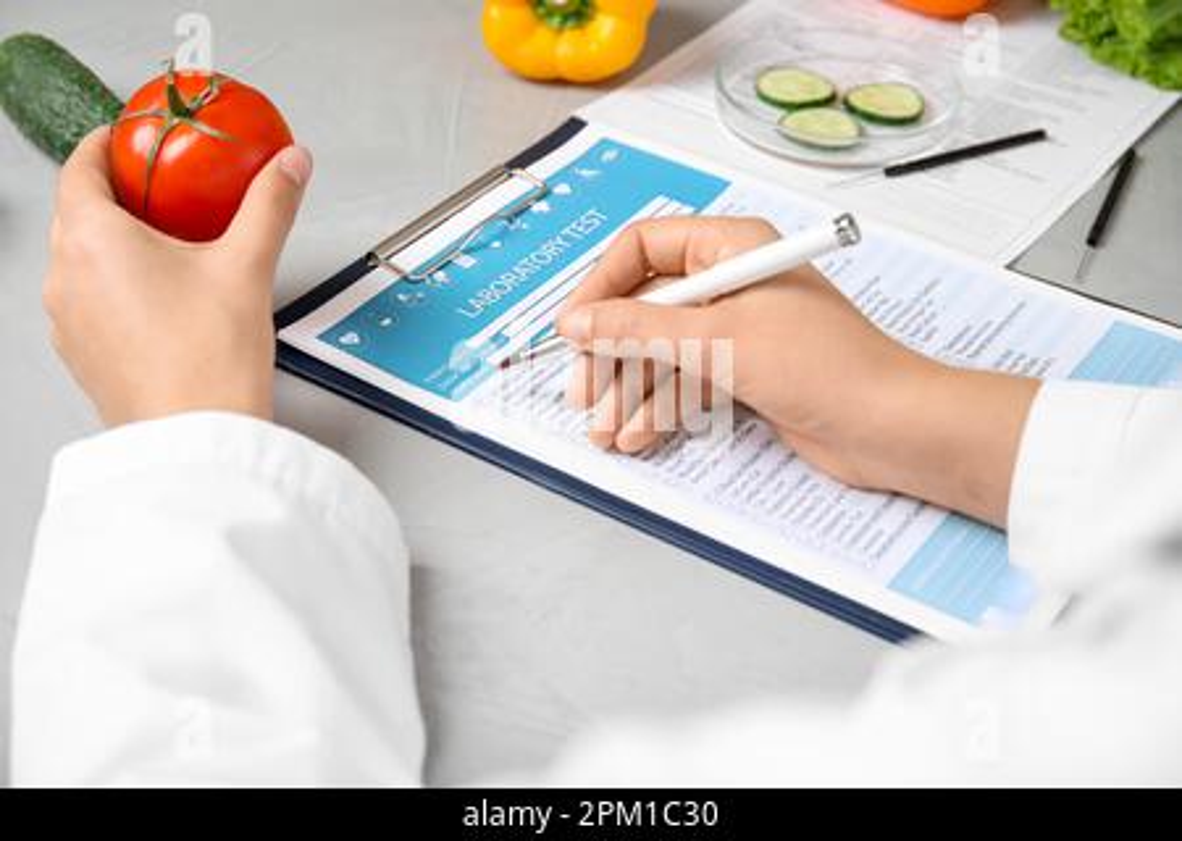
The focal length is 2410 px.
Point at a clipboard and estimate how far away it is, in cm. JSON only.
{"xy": [513, 455], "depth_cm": 83.8}
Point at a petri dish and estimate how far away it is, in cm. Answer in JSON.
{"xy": [844, 74], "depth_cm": 105.3}
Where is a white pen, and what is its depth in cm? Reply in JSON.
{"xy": [731, 274], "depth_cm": 82.8}
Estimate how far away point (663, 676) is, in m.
0.768
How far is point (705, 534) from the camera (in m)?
0.809
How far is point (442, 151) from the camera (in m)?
1.002
